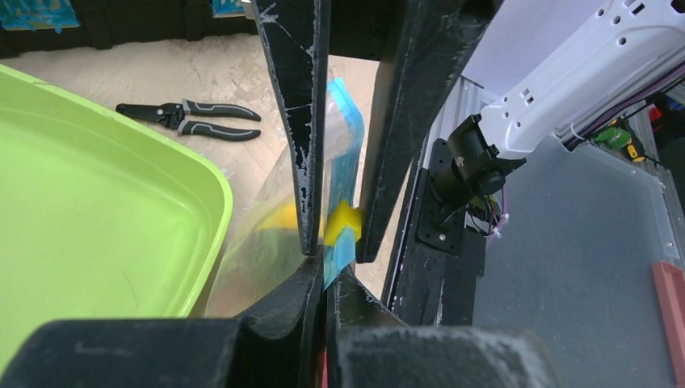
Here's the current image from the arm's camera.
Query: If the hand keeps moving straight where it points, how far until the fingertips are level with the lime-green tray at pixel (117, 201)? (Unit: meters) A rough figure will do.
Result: 0.17 m
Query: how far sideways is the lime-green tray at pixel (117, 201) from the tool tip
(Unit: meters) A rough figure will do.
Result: left by 0.25 m
